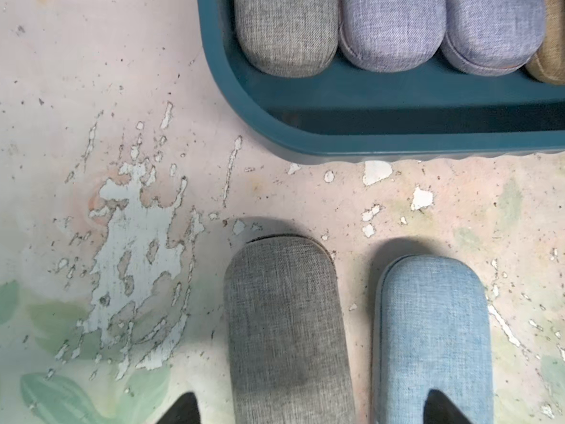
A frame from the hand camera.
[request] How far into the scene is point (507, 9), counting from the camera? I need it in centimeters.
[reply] around 16.7 centimeters
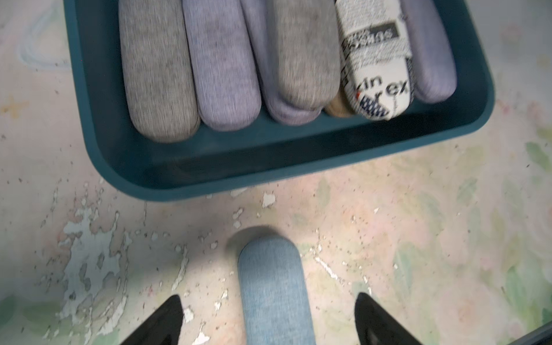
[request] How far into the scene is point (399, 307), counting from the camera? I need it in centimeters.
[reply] around 21.5 centimeters
